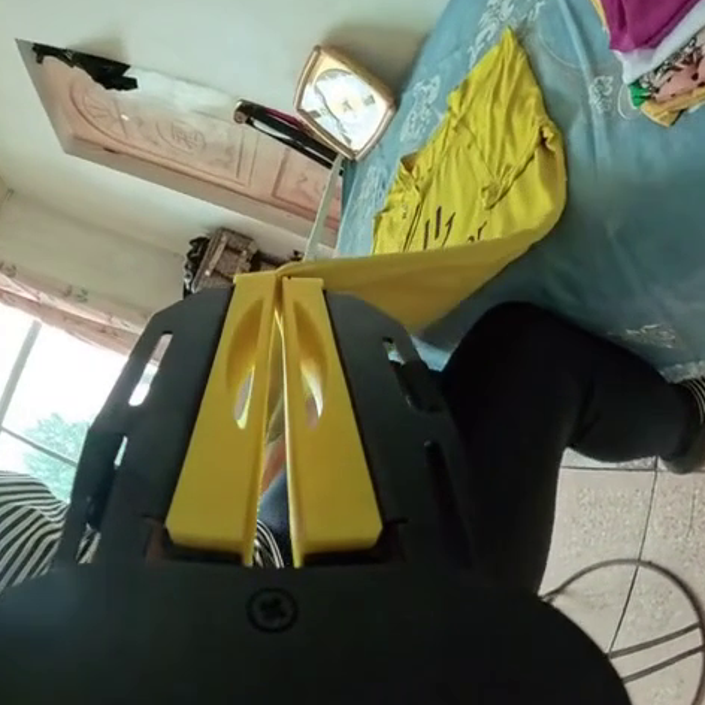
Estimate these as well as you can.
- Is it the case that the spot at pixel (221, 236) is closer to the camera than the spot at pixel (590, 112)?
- no
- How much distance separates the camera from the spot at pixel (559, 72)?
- The spot at pixel (559, 72) sits 441 mm from the camera.
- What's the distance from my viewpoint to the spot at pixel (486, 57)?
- From where the picture was taken, the spot at pixel (486, 57) is about 644 mm away.
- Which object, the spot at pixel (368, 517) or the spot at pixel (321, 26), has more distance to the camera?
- Of the spot at pixel (368, 517) and the spot at pixel (321, 26), the one farther from the camera is the spot at pixel (321, 26).
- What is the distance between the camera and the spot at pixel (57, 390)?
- The spot at pixel (57, 390) lies at roughly 3166 mm from the camera.
